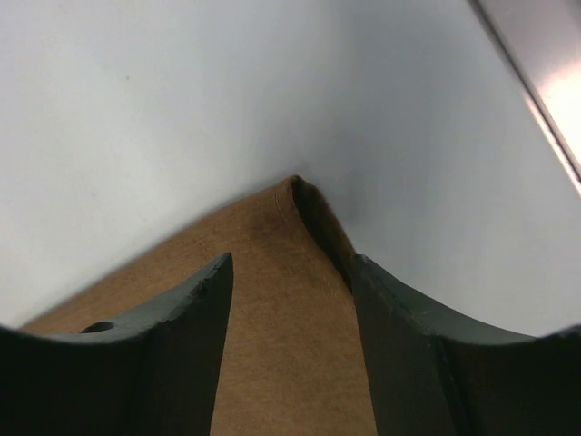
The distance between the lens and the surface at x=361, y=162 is 16.8 centimetres.
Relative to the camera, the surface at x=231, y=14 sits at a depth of 17.3 centimetres.
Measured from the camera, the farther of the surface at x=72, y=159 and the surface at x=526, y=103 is the surface at x=72, y=159.
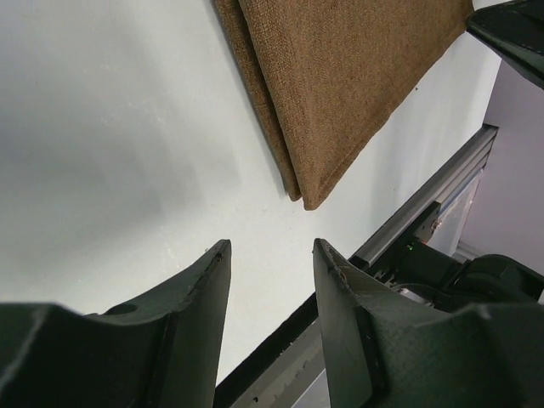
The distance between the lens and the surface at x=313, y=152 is 20.6 centimetres.
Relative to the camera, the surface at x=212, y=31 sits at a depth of 14.0 centimetres.
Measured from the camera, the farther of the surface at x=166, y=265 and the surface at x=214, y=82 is the surface at x=166, y=265.
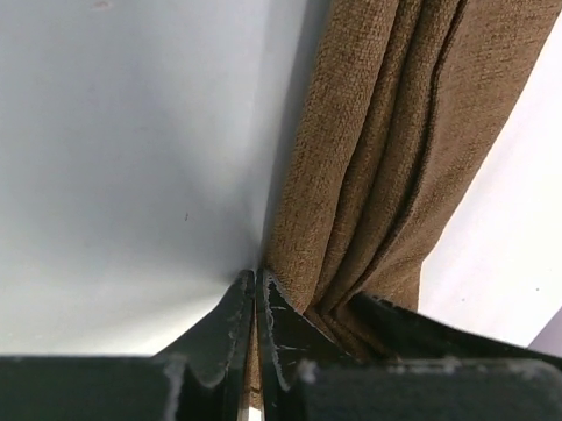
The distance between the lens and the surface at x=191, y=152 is 10.7 centimetres.
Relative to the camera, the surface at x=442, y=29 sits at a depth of 12.3 centimetres.
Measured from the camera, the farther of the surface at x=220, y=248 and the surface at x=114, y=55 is the surface at x=220, y=248.
